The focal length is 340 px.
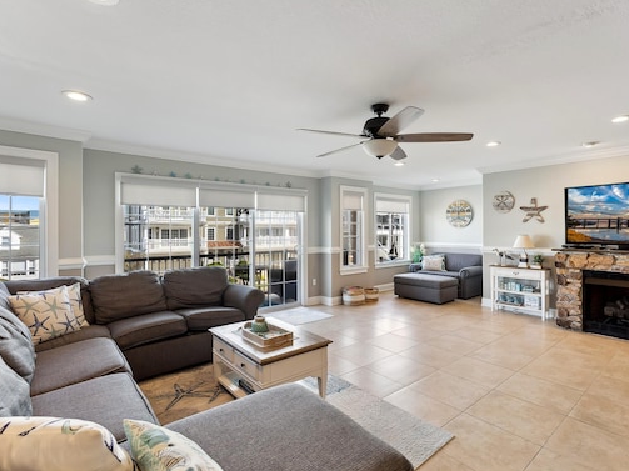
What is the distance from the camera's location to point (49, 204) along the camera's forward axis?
3749 mm

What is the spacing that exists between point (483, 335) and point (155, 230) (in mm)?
4581

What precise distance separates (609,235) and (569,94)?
9.26 feet

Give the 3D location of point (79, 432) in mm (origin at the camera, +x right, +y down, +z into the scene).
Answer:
(-597, 503, 917)

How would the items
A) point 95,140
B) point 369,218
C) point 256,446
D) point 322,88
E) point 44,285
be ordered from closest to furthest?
1. point 256,446
2. point 322,88
3. point 44,285
4. point 95,140
5. point 369,218

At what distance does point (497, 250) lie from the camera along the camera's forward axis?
5.58 metres

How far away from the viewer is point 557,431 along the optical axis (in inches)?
88.4

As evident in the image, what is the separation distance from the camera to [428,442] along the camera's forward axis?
2.18 metres

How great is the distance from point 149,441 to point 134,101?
2.78 metres

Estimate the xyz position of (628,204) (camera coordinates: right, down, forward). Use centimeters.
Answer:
(408, -41, 416)

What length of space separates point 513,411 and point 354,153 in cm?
344

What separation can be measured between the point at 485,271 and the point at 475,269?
2.71 feet

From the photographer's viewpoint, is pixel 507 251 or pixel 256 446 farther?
pixel 507 251

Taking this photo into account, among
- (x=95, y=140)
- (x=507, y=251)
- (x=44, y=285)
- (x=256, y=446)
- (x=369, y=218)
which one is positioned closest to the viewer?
(x=256, y=446)

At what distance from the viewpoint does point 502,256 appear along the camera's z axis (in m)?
5.54

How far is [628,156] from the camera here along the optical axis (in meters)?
4.24

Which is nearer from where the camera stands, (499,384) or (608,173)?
(499,384)

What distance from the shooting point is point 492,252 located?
567 cm

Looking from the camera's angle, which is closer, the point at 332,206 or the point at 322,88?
the point at 322,88

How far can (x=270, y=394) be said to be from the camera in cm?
181

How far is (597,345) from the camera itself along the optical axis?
383cm

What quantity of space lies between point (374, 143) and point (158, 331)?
102 inches

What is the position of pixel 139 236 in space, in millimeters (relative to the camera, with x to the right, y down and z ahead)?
(-2345, 6, 4693)
